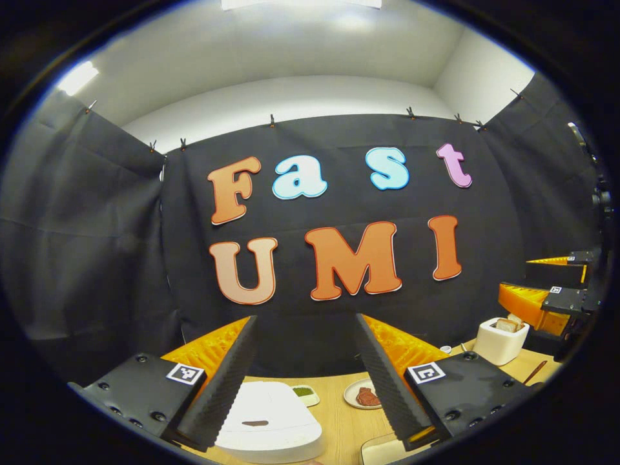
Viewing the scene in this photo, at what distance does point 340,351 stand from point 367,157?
0.930 meters

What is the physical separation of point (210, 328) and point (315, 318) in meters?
0.560

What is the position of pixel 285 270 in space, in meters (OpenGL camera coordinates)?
(-0.096, -0.174, -0.806)

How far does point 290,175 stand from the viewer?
2.910 ft

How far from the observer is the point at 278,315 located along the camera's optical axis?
0.778 meters

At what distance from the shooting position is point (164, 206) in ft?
2.928

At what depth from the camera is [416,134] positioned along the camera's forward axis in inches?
32.37

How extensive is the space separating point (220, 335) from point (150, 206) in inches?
41.61

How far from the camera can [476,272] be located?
24.14 inches

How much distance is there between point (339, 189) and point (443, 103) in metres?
1.733

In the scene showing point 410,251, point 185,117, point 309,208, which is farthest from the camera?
point 185,117

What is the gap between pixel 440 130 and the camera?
0.800 m

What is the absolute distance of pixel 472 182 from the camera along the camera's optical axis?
0.705 metres

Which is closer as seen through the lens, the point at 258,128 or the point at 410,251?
the point at 410,251

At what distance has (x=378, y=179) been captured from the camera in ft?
2.628

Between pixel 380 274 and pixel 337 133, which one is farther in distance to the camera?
pixel 337 133

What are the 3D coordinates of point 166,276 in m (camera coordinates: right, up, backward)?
(-0.725, -0.255, -0.842)

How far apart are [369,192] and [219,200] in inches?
26.55

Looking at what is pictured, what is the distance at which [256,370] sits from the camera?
743 mm

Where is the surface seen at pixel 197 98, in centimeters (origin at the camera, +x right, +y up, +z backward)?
(-110.1, 152.1, -140.4)

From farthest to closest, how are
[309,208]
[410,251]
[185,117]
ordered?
[185,117] > [309,208] > [410,251]

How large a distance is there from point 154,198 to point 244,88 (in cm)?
145.4

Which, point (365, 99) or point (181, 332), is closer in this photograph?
point (181, 332)
